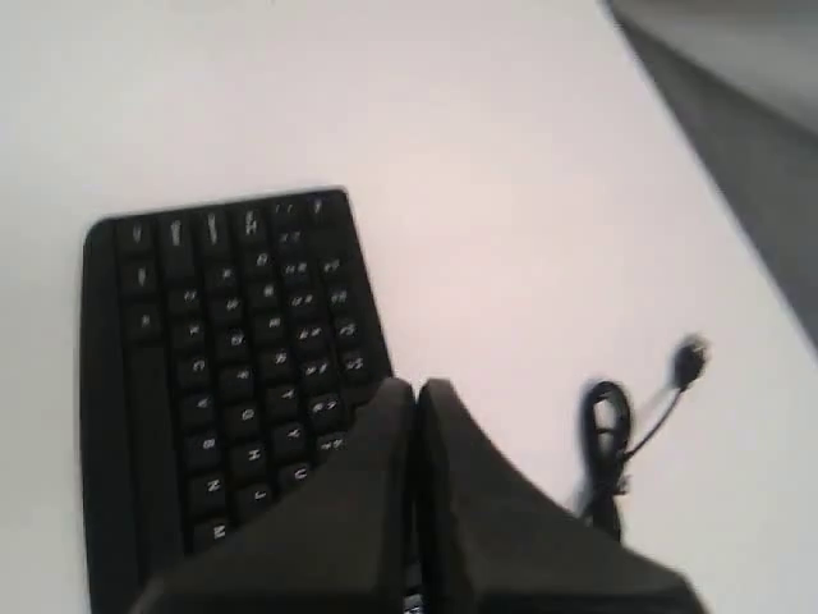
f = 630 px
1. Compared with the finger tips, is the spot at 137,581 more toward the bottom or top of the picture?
bottom
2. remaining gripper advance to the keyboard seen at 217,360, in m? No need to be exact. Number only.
0.18
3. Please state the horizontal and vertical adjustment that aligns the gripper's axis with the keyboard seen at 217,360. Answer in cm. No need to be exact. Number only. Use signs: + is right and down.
(-9, 7)
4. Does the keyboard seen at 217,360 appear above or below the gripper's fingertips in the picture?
above
